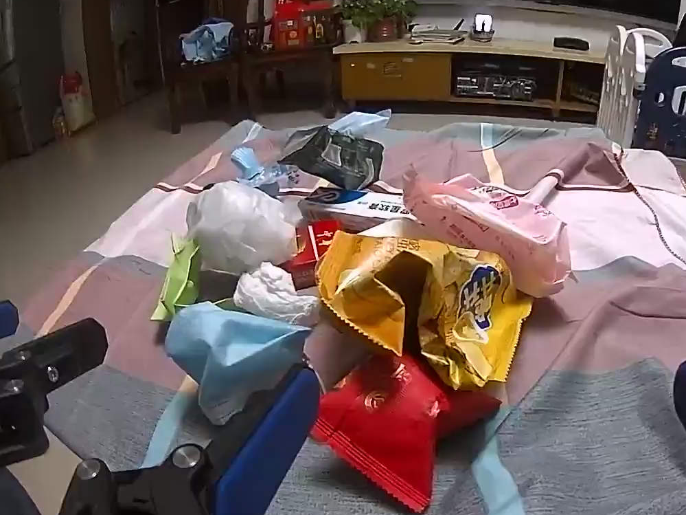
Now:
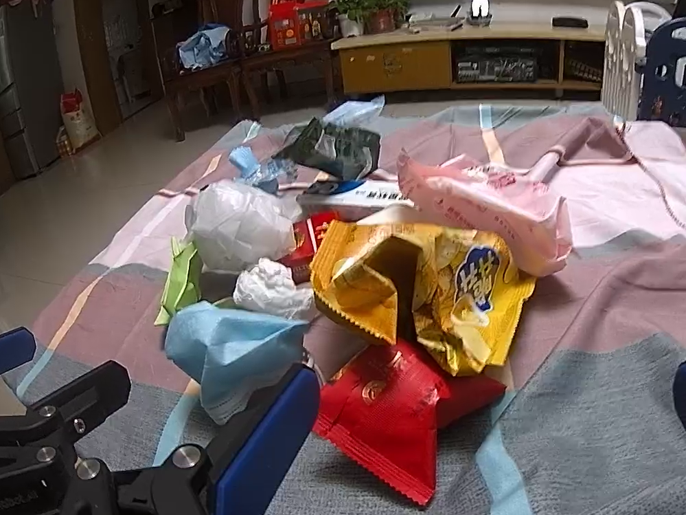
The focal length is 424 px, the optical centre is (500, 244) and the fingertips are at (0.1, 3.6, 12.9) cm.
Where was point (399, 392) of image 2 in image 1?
[401, 402]
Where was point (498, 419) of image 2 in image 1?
[494, 433]
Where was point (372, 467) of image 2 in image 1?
[371, 474]
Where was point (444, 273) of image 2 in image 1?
[449, 290]
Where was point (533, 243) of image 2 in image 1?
[533, 265]
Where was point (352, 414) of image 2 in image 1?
[354, 422]
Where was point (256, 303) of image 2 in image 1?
[257, 306]
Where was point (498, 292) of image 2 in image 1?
[496, 311]
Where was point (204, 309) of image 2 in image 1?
[209, 310]
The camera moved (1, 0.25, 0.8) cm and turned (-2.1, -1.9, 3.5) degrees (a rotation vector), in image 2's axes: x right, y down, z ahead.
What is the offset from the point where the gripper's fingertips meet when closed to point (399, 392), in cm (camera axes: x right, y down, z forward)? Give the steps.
Same point in image 1: (401, 402)
Lens distortion: small
Without the rotation = (401, 402) rotated by (2.1, 1.9, -3.5) degrees = (426, 389)
Parallax in x = 426 - 399 = 27 px
Pixels from centre = 426 - 500 = -74 px
Depth = (focal length · move right - pixels from centre · move ahead) / parallax = (424 · 1 - (-74) · 0.8) / 27 = (424 - (-59.2)) / 27 = 483.2 / 27 = 17.9 cm
Right of the camera ≈ -4.5 cm
Down from the camera ≈ 6.7 cm
From the fingertips = (right, down, depth) - fingertips = (-4.5, 6.7, 17.9) - (0.1, 3.6, 12.9) = (-4.6, 3.1, 5.0) cm
Between the fingers? no
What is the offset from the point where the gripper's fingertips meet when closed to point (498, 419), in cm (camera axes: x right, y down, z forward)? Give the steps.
Same point in image 1: (494, 433)
Lens distortion: small
Without the rotation = (494, 433) rotated by (2.1, 1.9, -3.5) degrees = (519, 414)
Parallax in x = 519 - 498 = 21 px
Pixels from centre = 519 - 500 = 19 px
Depth = (focal length · move right - pixels from centre · move ahead) / parallax = (424 · 1 - 19 · 0.8) / 21 = (424 - 15.2) / 21 = 408.8 / 21 = 19.5 cm
Right of the camera ≈ -0.1 cm
Down from the camera ≈ 8.6 cm
From the fingertips = (right, down, depth) - fingertips = (-0.1, 8.6, 19.5) - (0.1, 3.6, 12.9) = (-0.2, 5.0, 6.6) cm
Between the fingers? no
